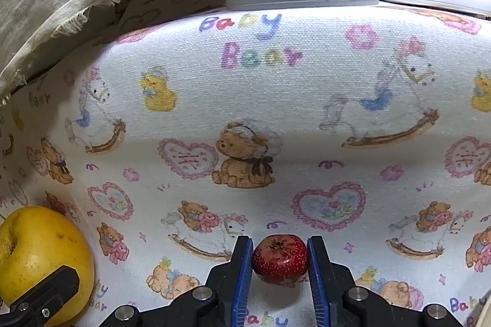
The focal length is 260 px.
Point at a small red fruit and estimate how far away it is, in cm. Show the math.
Pixel: (279, 259)
Opposite edges: (279, 234), (279, 285)
Apparent size = 285 - 234 = 51 px
True size ≈ 2.3 cm
Depth = focal length * true size / apparent size = 260 * 2.3 / 51 = 11.7 cm
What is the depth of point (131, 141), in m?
0.108
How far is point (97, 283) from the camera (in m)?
0.152
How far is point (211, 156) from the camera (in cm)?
11.2
